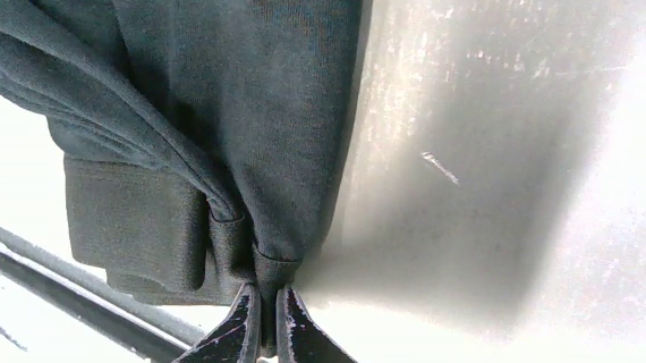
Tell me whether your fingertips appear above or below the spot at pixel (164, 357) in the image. Above.
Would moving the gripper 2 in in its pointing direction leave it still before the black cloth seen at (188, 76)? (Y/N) N.
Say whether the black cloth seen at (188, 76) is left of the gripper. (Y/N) Y.
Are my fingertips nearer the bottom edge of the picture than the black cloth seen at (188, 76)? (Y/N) Y.
